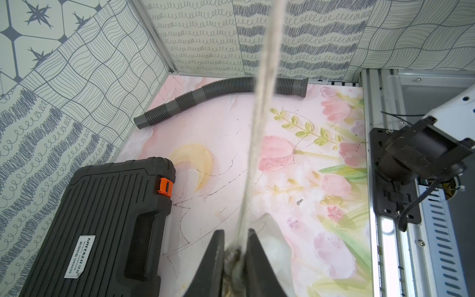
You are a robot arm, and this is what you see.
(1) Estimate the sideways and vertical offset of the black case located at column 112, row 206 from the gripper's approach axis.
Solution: Go 0.277m left and 0.202m down.
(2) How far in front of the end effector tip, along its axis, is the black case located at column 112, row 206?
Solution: Estimated 0.217m.
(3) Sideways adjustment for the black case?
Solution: I'd say 0.277m left.
